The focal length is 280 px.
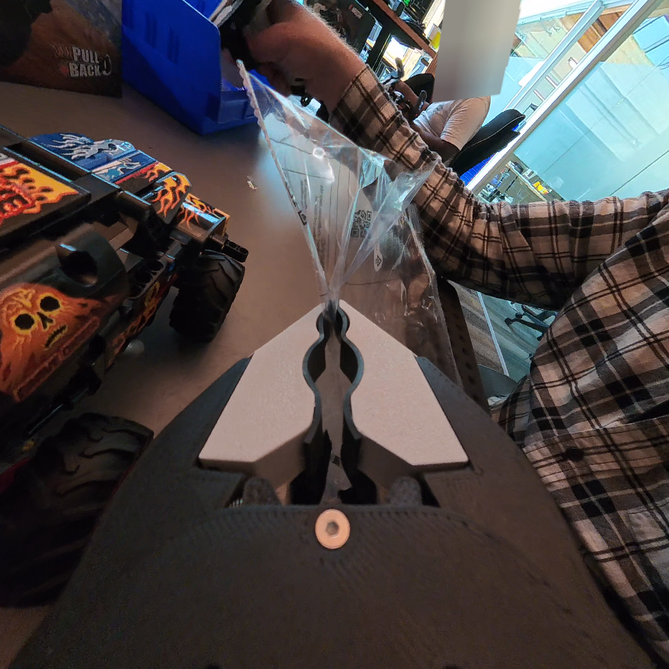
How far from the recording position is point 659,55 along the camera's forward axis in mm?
2545

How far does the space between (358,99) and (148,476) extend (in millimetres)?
399

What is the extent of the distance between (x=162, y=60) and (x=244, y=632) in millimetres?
443

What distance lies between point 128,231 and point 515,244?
16.46 inches

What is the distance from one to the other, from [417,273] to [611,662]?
0.18 meters

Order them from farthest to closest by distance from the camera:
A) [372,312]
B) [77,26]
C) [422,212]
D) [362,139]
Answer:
[422,212] > [362,139] > [77,26] > [372,312]

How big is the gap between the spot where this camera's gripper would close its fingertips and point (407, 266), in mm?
66

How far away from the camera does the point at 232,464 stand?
64 mm

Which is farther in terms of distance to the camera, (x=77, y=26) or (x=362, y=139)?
(x=362, y=139)

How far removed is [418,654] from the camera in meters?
0.04

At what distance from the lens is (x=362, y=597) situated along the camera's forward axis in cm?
4.2

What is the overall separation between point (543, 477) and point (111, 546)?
344 mm

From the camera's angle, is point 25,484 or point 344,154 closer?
point 25,484

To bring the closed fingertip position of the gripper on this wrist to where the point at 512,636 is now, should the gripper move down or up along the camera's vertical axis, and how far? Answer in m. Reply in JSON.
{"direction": "down", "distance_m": 0.057}

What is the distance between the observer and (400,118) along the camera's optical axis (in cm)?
33.2

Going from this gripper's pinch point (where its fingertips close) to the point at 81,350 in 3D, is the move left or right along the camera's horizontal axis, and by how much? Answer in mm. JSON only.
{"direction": "left", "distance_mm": 70}

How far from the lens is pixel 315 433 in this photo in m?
0.07

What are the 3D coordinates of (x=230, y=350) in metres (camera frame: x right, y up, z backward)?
(-0.073, -0.011, -0.197)

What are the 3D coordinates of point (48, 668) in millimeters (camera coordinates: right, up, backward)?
(-38, -44, -37)

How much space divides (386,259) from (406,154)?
0.25 meters

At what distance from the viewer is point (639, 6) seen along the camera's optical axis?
8.049 ft

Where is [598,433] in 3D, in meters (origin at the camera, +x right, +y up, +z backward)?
(0.240, -0.090, -0.256)

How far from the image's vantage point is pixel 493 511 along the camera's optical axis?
5.5cm

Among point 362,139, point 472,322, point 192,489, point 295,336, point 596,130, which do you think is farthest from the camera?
point 596,130

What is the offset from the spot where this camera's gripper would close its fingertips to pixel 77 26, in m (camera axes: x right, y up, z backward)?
(-0.216, 0.243, -0.084)

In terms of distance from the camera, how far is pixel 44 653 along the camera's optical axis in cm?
4.0
